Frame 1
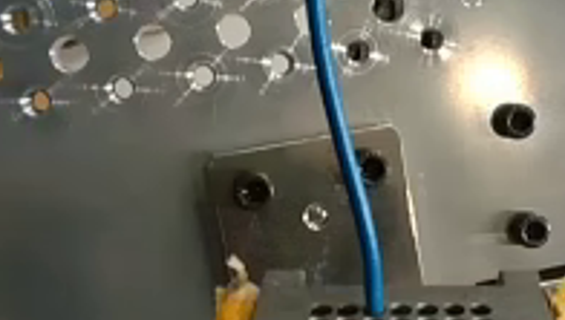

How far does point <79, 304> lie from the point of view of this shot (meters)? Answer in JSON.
{"value_m": 0.228}

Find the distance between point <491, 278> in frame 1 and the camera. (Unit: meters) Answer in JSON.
{"value_m": 0.235}

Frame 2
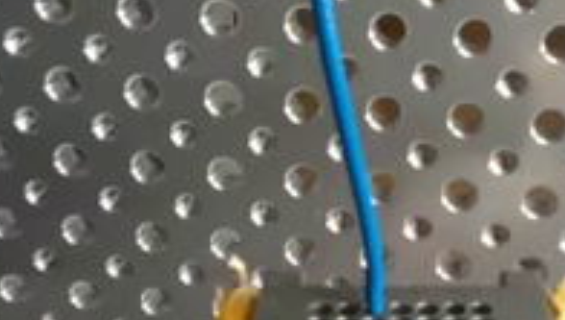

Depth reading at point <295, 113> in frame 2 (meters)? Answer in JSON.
{"value_m": 0.218}

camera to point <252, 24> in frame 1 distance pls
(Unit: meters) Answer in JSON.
{"value_m": 0.224}

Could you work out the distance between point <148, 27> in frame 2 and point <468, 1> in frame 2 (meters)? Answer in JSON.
{"value_m": 0.077}

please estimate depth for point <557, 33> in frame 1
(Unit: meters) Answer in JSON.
{"value_m": 0.229}

